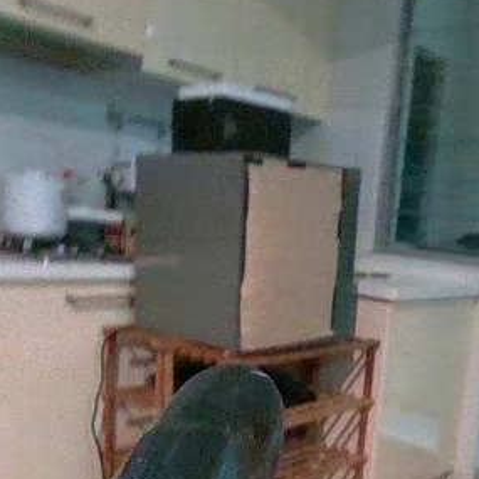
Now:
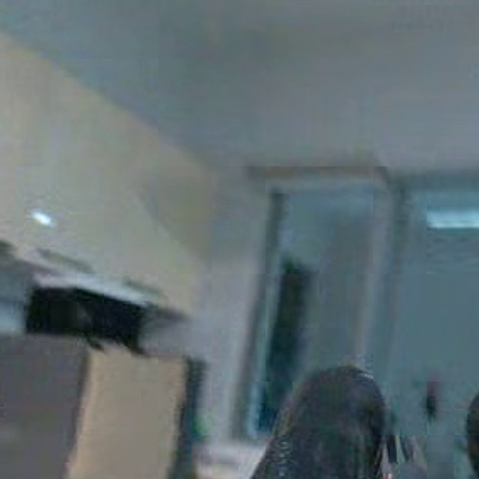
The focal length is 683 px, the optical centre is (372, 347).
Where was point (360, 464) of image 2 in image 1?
on the gripper
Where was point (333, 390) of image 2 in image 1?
on the gripper
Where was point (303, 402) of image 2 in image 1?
on the gripper
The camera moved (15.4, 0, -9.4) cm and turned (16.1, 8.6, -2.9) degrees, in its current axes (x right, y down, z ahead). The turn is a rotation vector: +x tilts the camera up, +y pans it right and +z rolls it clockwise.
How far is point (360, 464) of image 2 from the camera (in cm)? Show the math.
Same point in image 1: it moves with the camera, so can't triangulate
Depth by eye ≈ 7.3 cm
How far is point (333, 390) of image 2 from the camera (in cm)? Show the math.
Same point in image 1: it moves with the camera, so can't triangulate
Depth by eye ≈ 8.5 cm
